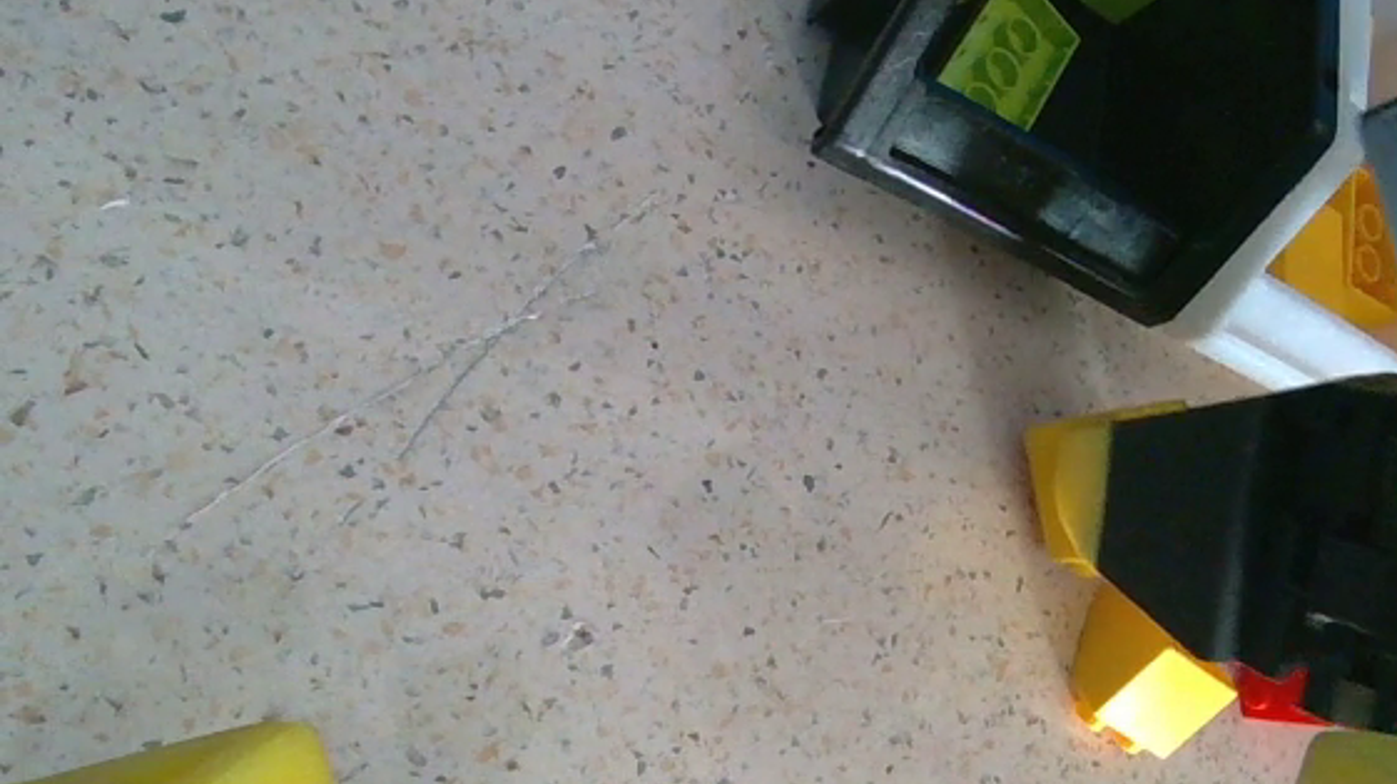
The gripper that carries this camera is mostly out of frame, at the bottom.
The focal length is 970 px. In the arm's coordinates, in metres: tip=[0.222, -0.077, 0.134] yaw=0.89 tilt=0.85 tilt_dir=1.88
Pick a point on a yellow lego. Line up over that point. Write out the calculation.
Yellow lego: pixel (1141, 690)
Spot straight below the gripper: (489, 695)
Gap right in the picture ≈ 0.166 m
Gap up in the picture ≈ -0.003 m
Picture right, in the arm's axes = (cos(yaw), sin(yaw)) = (cos(0.89), sin(0.89)) = (0.629, 0.777)
Picture up, in the arm's axes = (-sin(yaw), cos(yaw)) = (-0.777, 0.629)
Move = gap right × picture right + gap up × picture up = 0.166 × (0.629, 0.777) + (-0.003) × (-0.777, 0.629) = (0.107, 0.127) m
Target = tip + move = (0.222, -0.077) + (0.107, 0.127) = (0.329, 0.050) m
Length of the move = √(0.107² + 0.127²) = 0.166 m
Lined up to begin with (within 0.02 m)? 0.166 ≥ 0.02, so no
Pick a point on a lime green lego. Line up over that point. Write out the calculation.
Lime green lego: pixel (1009, 60)
Spot straight below the gripper: (489, 695)
Gap right in the picture ≈ 0.135 m
Gap up in the picture ≈ 0.178 m
Picture right, in the arm's axes = (cos(yaw), sin(yaw)) = (cos(0.89), sin(0.89)) = (0.629, 0.777)
Picture up, in the arm's axes = (-sin(yaw), cos(yaw)) = (-0.777, 0.629)
Move = gap right × picture right + gap up × picture up = 0.135 × (0.629, 0.777) + 0.178 × (-0.777, 0.629) = (-0.053, 0.217) m
Target = tip + move = (0.222, -0.077) + (-0.053, 0.217) = (0.169, 0.140) m
Length of the move = √((-0.053)² + 0.217²) = 0.223 m
Lined up to begin with (within 0.02 m)? 0.223 ≥ 0.02, so no
